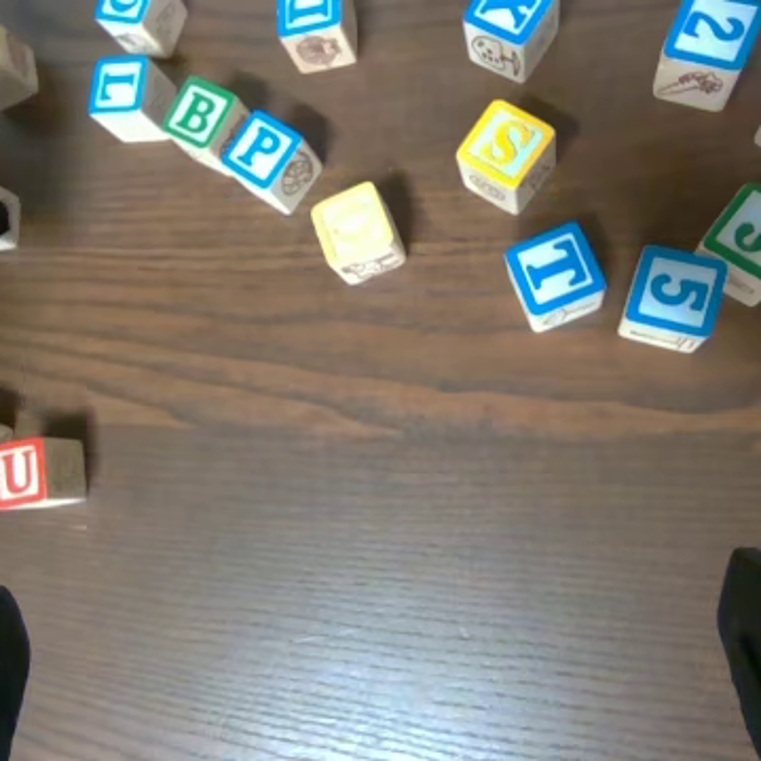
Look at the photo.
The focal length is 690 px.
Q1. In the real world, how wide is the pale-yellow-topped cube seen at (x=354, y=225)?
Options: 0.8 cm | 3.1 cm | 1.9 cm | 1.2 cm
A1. 3.1 cm

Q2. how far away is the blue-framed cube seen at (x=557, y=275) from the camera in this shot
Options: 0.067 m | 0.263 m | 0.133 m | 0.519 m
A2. 0.263 m

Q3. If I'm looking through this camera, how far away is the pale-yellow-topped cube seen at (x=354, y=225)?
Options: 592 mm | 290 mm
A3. 290 mm

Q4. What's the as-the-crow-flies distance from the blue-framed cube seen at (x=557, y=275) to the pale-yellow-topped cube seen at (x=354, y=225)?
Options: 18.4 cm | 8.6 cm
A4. 8.6 cm

